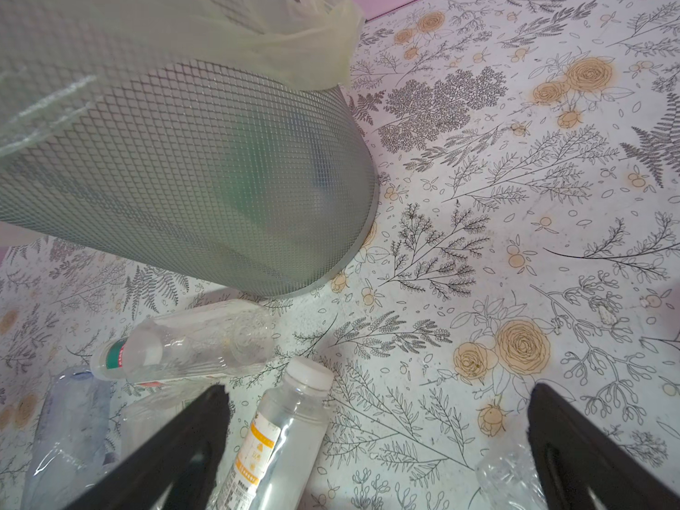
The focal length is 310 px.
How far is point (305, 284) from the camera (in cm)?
30.9
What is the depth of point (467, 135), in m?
0.34
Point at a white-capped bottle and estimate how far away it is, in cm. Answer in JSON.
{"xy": [269, 474], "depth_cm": 22.2}
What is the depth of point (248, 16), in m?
0.14
